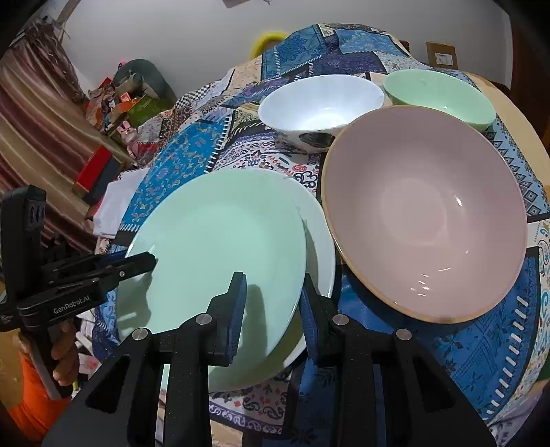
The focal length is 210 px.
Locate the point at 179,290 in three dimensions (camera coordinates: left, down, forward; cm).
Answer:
(7.3, 5.0, 15.8)

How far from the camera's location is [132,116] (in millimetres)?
1153

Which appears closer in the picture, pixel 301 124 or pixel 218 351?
pixel 218 351

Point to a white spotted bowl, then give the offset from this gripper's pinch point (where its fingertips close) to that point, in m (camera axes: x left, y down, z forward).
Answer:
(319, 106), offset (-0.067, -0.201, 0.119)

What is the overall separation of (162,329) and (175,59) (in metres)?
1.83

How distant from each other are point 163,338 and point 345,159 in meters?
0.15

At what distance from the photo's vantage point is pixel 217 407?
11.5 cm

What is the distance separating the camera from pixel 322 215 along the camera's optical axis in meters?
0.14

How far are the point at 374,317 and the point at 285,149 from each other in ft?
0.64

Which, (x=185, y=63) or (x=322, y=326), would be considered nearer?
(x=322, y=326)

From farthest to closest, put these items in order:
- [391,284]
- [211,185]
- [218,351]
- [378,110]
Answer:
[211,185]
[378,110]
[391,284]
[218,351]

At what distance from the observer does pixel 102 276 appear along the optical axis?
12.7cm

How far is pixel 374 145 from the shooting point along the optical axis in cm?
14.2

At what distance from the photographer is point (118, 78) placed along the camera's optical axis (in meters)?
1.10

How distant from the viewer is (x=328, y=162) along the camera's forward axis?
0.13m

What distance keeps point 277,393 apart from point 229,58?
174.7 cm

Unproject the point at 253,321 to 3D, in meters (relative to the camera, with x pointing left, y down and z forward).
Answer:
(0.009, 0.056, 0.119)

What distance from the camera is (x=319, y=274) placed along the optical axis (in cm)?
12.6

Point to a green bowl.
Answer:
(439,96)

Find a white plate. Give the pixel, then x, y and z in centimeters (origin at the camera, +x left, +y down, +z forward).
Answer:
(319, 237), at (-3.3, 0.6, 13.6)

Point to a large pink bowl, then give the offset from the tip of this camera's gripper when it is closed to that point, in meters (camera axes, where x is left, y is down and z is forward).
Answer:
[426, 213], offset (-0.124, -0.048, 0.005)
